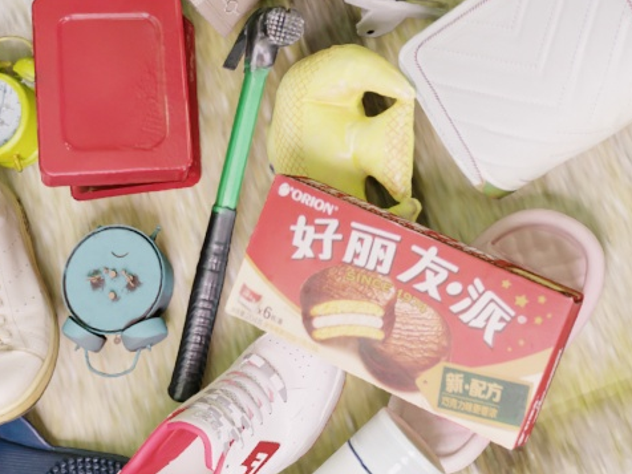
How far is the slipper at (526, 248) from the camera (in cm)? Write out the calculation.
Edges: (573, 218), (438, 467)
True size parallel to the image plane ≈ 21.3 cm
Size in the image = √((573 - 438)² + (467 - 218)²) = 283 px
Focal length ≈ 1220 px
Distance from the camera = focal length · true size / size in the image = 1220 · 21.3 / 283 = 91.8 cm
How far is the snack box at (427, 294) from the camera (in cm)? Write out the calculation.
Edges: (248, 247), (554, 373)
True size parallel to the image plane ≈ 23.8 cm
Size in the image = √((554 - 248)² + (373 - 247)²) = 331 px
Distance from the camera = focal length · true size / size in the image = 1220 · 23.8 / 331 = 87.7 cm
